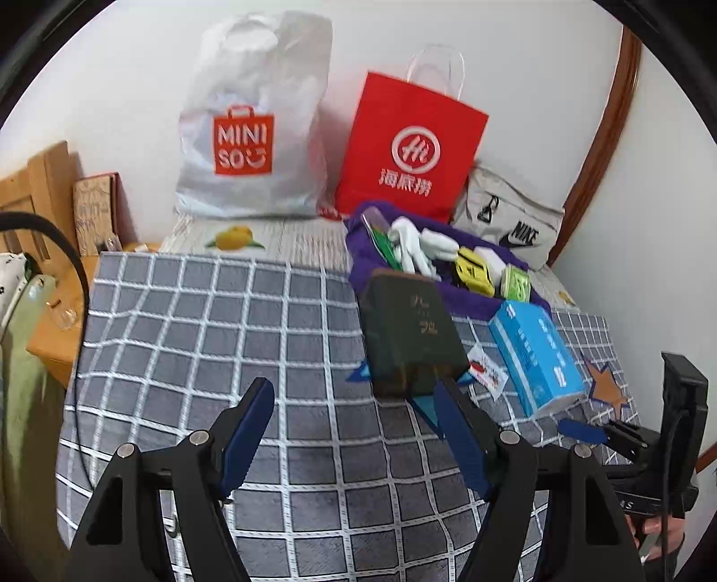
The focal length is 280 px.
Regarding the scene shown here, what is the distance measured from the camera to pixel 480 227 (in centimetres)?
50.6

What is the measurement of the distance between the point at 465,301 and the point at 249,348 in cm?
27.7

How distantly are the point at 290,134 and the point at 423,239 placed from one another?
0.770 feet

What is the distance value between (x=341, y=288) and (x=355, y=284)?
23 mm

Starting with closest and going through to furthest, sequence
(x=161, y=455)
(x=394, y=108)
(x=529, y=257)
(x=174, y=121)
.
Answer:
1. (x=161, y=455)
2. (x=394, y=108)
3. (x=174, y=121)
4. (x=529, y=257)

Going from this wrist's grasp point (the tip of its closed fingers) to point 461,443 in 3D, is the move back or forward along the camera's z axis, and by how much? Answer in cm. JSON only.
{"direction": "back", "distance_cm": 5.1}

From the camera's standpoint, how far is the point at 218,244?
0.348 m

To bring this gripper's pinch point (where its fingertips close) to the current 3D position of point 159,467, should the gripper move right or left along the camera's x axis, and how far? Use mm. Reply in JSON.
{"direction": "left", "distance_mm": 58}

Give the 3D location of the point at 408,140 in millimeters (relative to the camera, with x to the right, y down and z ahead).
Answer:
(92, -288, 394)

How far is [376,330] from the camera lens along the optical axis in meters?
0.261

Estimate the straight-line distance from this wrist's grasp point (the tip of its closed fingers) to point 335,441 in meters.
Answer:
0.109

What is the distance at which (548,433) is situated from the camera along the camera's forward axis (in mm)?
258

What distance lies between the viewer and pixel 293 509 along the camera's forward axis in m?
0.163

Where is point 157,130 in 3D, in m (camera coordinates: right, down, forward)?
(-0.432, -0.399, 0.389)

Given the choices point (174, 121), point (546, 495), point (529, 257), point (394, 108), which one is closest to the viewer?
point (546, 495)

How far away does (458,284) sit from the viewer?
388 mm

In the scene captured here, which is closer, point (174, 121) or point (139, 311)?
point (139, 311)

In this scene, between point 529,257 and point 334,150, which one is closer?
point 334,150

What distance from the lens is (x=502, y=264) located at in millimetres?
455

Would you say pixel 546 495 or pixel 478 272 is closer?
pixel 546 495

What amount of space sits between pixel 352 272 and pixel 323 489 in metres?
0.220

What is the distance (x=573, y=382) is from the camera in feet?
0.831

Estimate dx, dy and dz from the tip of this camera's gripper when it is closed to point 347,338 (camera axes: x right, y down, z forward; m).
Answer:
(-0.007, -0.006, 0.159)

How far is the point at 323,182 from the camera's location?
0.433m

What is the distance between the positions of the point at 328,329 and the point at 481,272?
0.291 metres

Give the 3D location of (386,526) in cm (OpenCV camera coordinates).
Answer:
(2.6, 16.9, 16.7)

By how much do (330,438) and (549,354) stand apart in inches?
10.84
